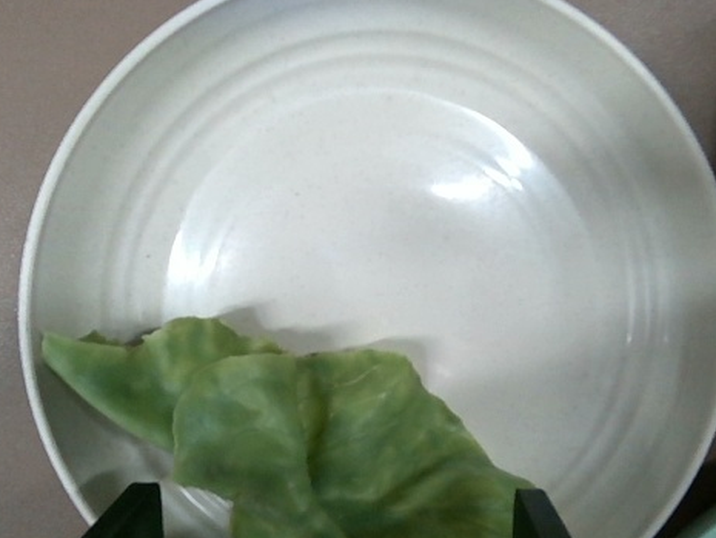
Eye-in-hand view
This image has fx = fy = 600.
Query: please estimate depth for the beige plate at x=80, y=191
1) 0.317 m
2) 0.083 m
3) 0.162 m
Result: 3
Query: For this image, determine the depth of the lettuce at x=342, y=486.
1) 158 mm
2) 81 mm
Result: 1
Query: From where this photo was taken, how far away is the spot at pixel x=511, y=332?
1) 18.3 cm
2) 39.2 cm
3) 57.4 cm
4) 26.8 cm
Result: 1
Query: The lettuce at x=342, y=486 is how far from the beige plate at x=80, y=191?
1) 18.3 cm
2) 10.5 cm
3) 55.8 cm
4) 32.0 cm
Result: 2
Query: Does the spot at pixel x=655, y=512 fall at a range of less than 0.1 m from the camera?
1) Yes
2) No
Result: 2
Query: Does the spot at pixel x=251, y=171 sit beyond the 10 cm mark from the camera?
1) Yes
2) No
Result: 1
